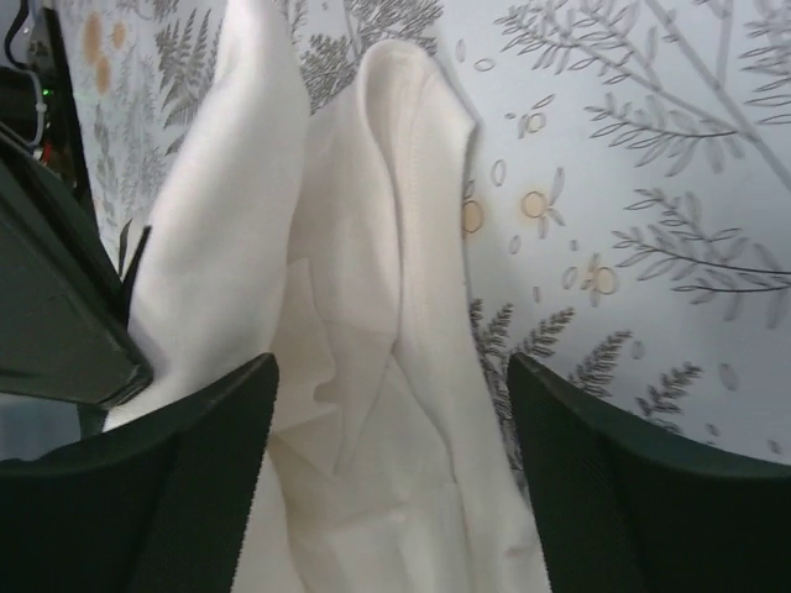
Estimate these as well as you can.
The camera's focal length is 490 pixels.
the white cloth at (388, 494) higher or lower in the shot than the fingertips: lower
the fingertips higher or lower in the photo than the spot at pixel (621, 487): higher
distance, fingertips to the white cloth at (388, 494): 8.4 cm
